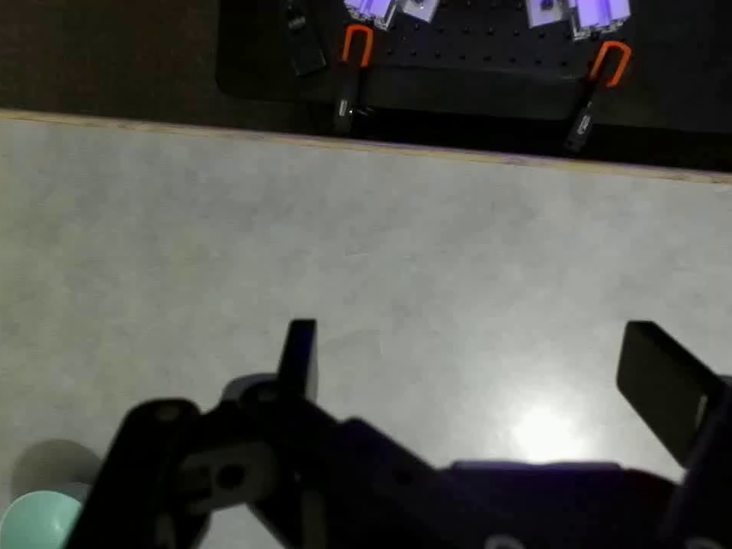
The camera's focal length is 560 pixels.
closer one? the point at 136,311 / the point at 522,232
point at 522,232

which is nearer, the point at 561,205 or the point at 24,95
point at 561,205

Compute the depth of the table seen at 184,229 in camera coordinates. Measure in cm.
64.2

Looking at this photo, what's the depth of the point at 335,294 in cm?
62.0

Calculate the distance from the point at 136,311 to the table seen at 184,229. Measure in cm.
11.8

Estimate the distance from the camera to the point at 32,366. Measure in cm.
70.0

